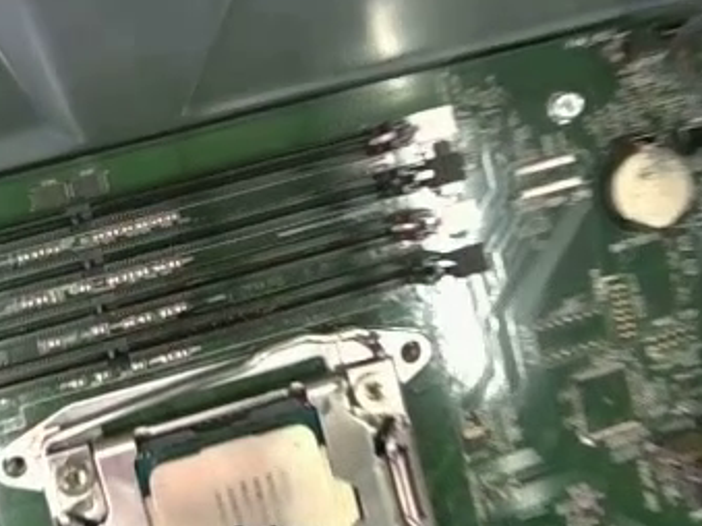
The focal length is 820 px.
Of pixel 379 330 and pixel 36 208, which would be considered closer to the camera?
pixel 36 208

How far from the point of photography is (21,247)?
17.4cm

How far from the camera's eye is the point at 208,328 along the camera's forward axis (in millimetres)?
185

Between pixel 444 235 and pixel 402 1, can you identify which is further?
pixel 444 235

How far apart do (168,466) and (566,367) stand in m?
0.100

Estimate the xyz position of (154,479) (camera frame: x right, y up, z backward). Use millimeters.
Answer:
(-43, -48, -177)

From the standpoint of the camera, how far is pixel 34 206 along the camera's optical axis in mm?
175

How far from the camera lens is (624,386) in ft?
0.703

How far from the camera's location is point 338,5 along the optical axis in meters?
0.112

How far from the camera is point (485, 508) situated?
20.6 centimetres

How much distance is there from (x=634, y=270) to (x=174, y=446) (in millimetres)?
120

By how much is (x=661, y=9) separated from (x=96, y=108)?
14.0 cm

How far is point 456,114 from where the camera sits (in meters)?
0.201

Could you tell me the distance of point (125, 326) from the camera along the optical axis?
18.1cm

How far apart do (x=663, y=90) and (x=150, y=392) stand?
14.6 cm

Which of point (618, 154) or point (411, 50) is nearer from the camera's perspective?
point (411, 50)

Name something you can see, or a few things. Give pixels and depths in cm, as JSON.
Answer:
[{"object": "silvery-white top plate", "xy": [239, 485], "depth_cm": 18.2}]

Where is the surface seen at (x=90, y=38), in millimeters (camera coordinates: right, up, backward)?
(-29, 25, -89)
